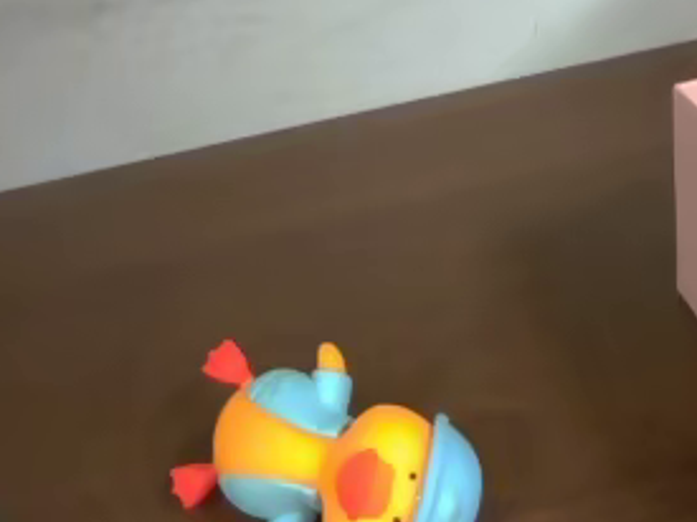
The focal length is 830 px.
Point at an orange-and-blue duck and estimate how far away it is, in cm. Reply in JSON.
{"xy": [373, 475], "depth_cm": 26.8}
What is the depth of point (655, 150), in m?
0.491
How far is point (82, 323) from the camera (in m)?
0.452
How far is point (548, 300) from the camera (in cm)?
39.0
